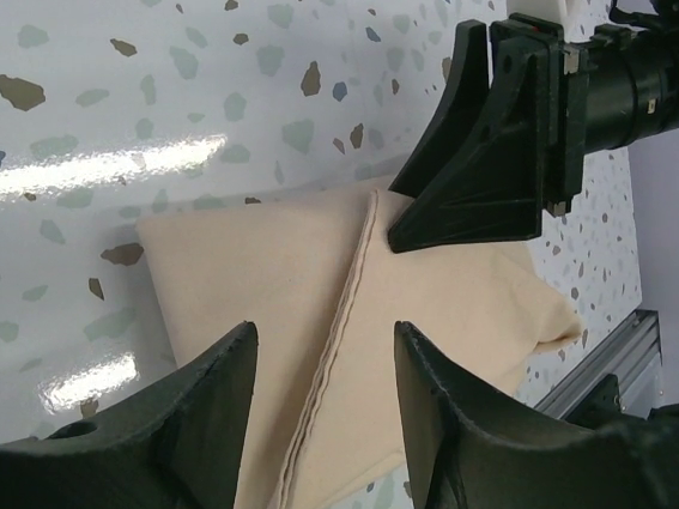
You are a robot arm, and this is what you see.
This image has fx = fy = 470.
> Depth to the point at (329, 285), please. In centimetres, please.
26.1 centimetres.
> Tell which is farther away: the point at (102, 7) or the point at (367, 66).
The point at (367, 66).
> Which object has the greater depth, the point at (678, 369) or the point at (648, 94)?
The point at (678, 369).
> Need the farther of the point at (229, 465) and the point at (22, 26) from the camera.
The point at (22, 26).
